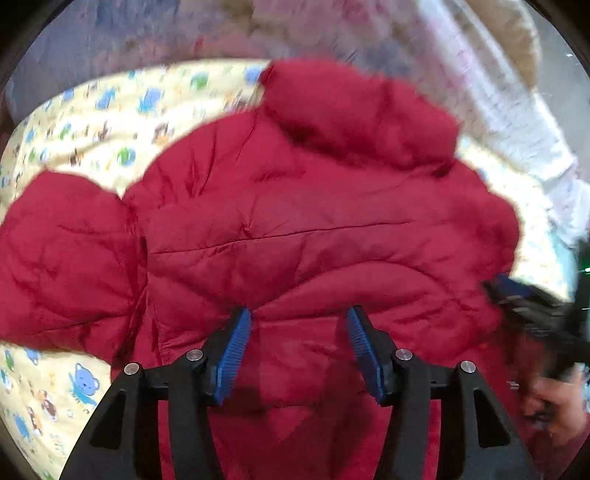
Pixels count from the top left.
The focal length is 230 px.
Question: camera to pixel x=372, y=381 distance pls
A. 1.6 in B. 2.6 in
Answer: B

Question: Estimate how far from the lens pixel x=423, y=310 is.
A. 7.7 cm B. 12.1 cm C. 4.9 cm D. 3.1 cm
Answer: B

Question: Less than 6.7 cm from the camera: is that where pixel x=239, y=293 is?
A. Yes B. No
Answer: B

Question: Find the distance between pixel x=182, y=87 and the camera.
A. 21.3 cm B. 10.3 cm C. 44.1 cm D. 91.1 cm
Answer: A

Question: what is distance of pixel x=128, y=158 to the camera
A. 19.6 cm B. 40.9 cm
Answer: A

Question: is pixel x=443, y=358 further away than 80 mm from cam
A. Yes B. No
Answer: A

